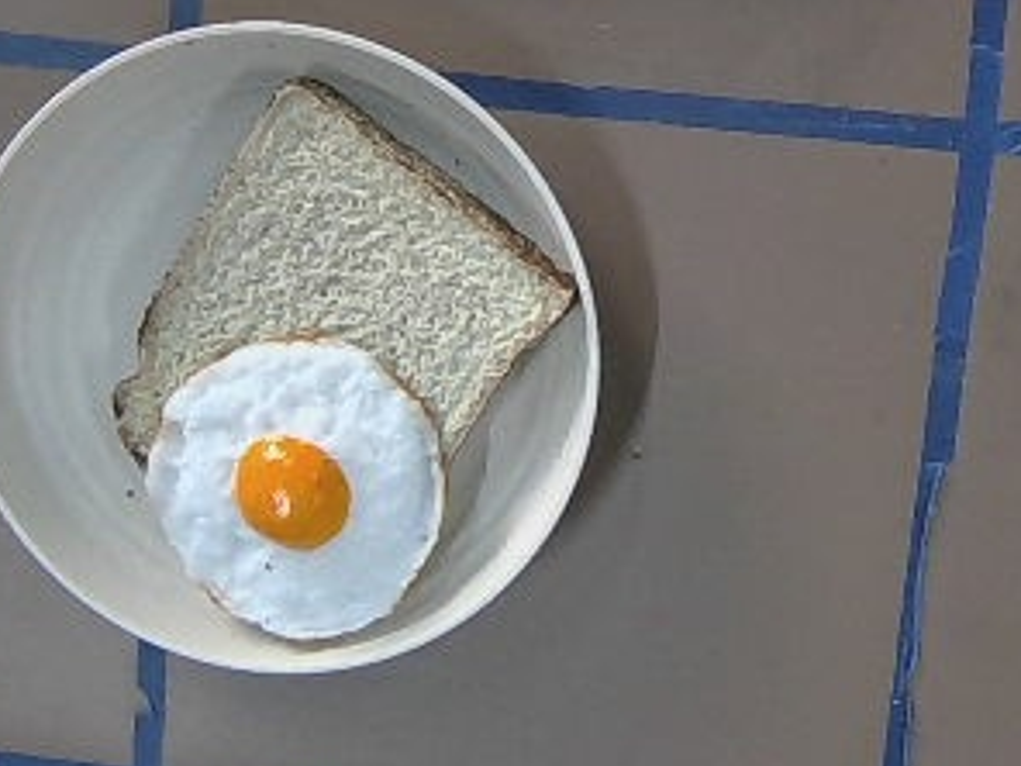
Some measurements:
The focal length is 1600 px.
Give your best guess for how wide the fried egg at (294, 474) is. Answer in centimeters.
About 9.1 cm.

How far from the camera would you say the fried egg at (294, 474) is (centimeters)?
47.8 cm from the camera.

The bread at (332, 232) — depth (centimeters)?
It's roughly 48.1 cm from the lens.

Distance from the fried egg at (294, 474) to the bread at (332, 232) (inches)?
Roughly 2.9 in.

